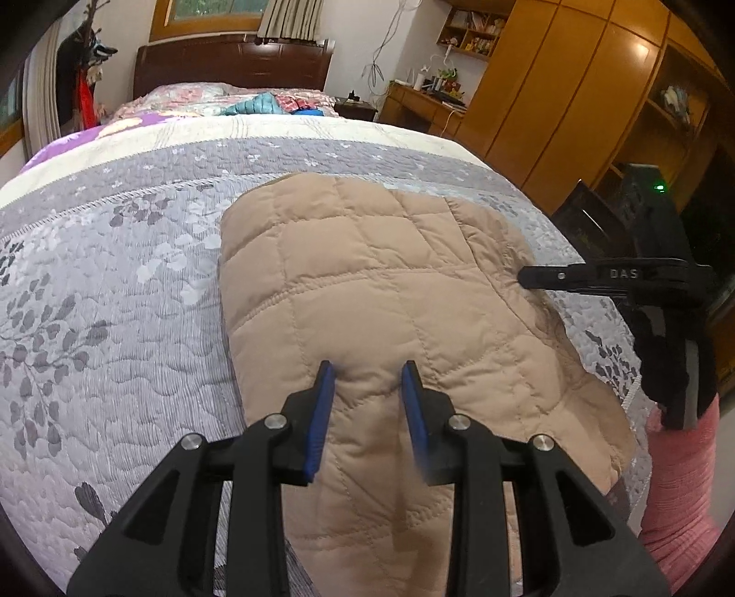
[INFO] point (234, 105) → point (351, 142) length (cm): 110
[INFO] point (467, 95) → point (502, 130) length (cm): 122
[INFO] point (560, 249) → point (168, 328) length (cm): 62
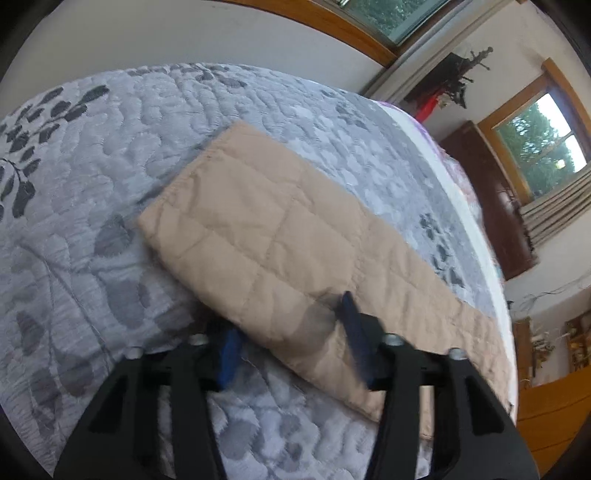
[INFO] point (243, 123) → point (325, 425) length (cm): 25
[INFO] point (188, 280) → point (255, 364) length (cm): 6
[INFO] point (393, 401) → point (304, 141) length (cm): 23
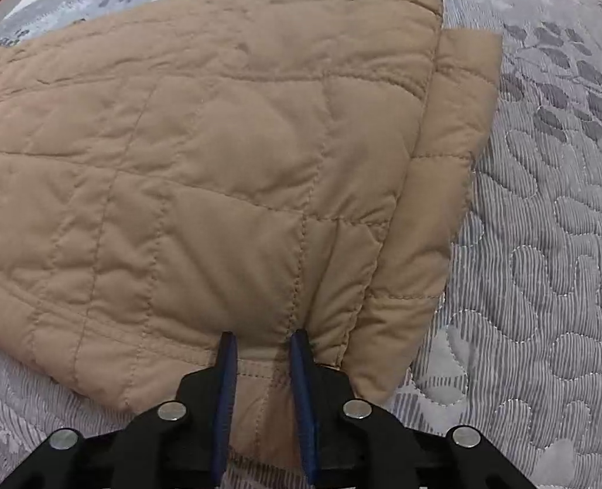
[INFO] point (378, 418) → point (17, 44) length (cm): 67
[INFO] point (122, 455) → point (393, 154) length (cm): 12
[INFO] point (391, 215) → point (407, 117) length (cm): 4
